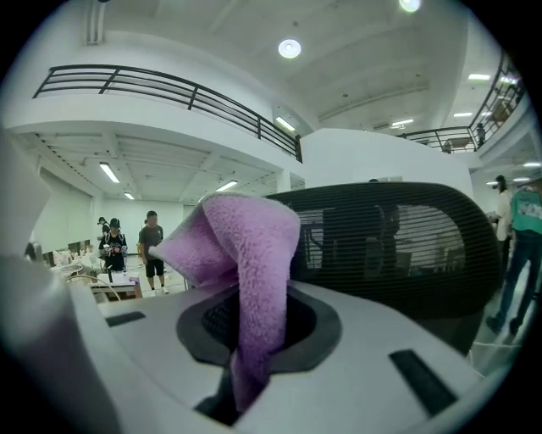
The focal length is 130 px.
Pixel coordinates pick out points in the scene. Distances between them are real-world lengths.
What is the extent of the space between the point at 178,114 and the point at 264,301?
2.066 meters

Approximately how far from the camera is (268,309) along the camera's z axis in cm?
6.9

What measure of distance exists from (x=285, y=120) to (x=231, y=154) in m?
4.016

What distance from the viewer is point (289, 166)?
8.670 feet

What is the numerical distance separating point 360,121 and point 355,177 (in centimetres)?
456.4

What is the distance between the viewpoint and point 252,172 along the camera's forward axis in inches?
125.12

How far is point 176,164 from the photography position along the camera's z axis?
231.9 centimetres

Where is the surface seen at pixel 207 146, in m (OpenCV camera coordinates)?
(-0.841, -1.024, 1.635)

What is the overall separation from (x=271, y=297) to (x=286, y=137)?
3651mm

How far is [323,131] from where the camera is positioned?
263.6 cm

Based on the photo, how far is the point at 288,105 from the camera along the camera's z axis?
119.31 inches

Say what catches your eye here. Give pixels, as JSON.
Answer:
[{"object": "cloth", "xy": [246, 271]}]

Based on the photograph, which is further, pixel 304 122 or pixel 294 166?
pixel 304 122

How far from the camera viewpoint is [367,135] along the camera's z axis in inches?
75.68

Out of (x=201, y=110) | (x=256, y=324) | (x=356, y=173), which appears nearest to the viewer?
(x=256, y=324)

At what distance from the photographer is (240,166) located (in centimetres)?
279.6

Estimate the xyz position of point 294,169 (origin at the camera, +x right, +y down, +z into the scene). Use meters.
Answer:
(0.657, -1.056, 2.771)

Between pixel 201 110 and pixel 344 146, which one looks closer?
pixel 201 110
